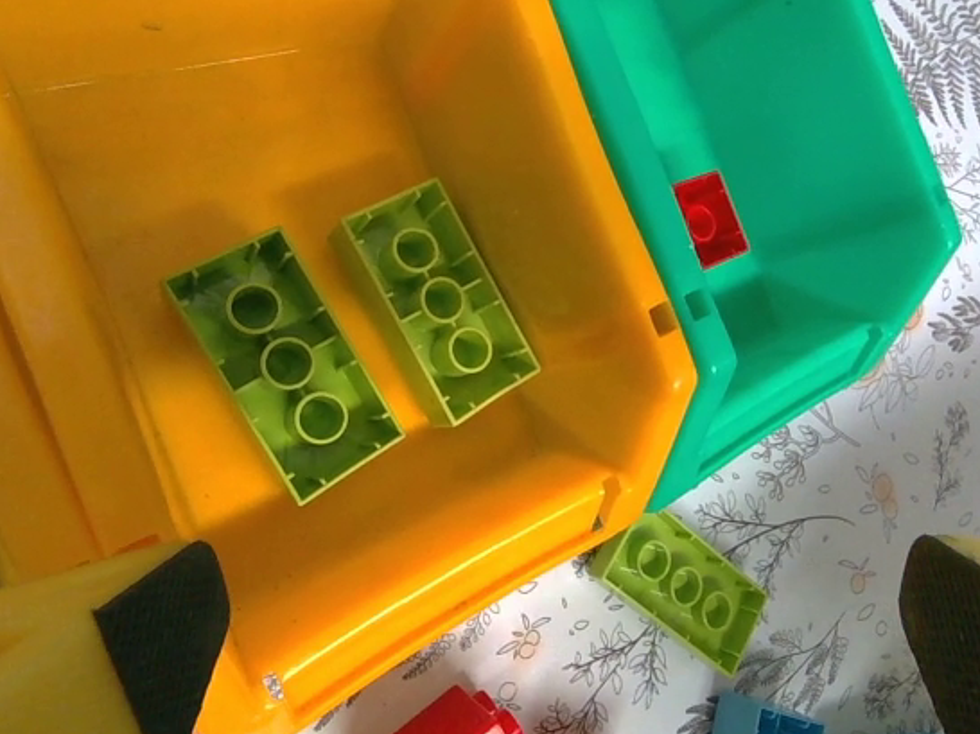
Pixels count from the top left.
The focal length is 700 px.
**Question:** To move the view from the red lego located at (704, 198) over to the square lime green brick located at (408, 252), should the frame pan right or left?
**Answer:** Left

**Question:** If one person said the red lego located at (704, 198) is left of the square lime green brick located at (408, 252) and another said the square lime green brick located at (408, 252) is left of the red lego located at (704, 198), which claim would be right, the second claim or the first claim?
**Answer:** The second claim

